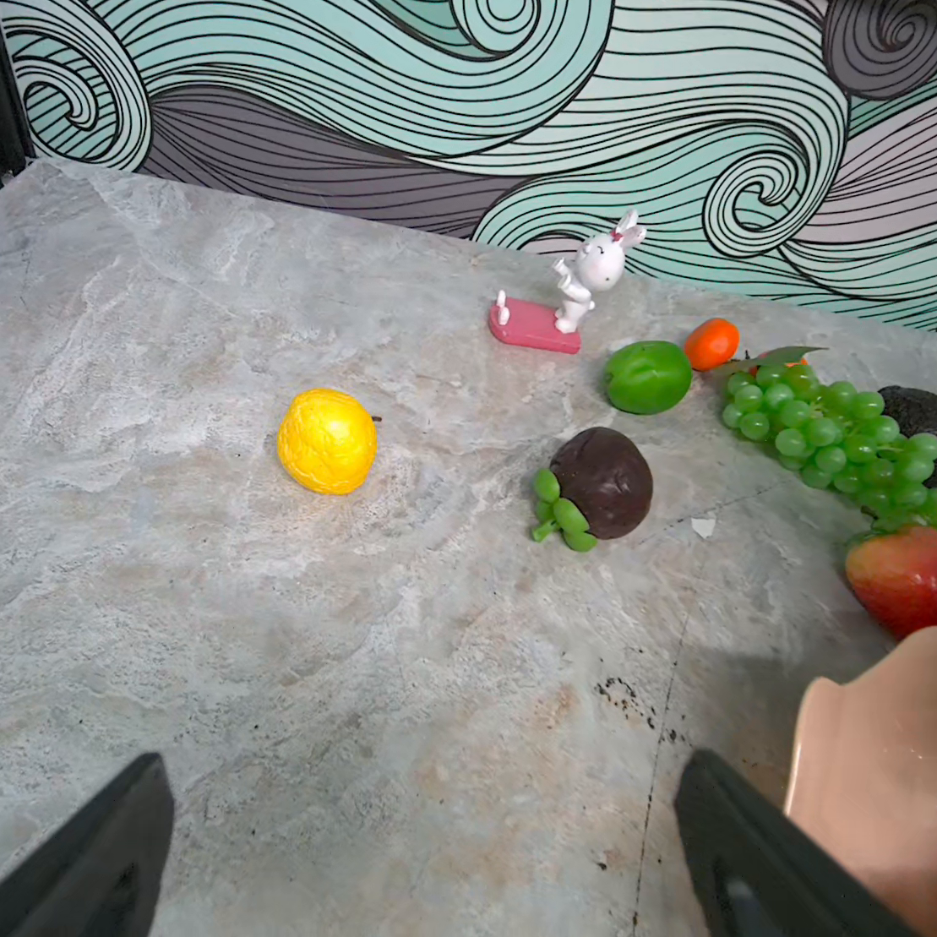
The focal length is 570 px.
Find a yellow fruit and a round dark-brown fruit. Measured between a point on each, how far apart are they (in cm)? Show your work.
Yellow fruit: pixel (326, 432), depth ≈ 30.3 cm
Round dark-brown fruit: pixel (601, 471), depth ≈ 31.1 cm
Difference in the image plane ≈ 15.0 cm
Depth difference = 31.1 − 30.3 = 0.8 cm
Straight-line distance = √(difference in the image plane² + depth difference²) = √(15.0² + 0.8²) = 15.0 cm
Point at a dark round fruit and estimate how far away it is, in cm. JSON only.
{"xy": [917, 407], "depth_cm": 41.8}
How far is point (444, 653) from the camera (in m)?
0.28
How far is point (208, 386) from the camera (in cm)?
37.3
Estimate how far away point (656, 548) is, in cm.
35.3
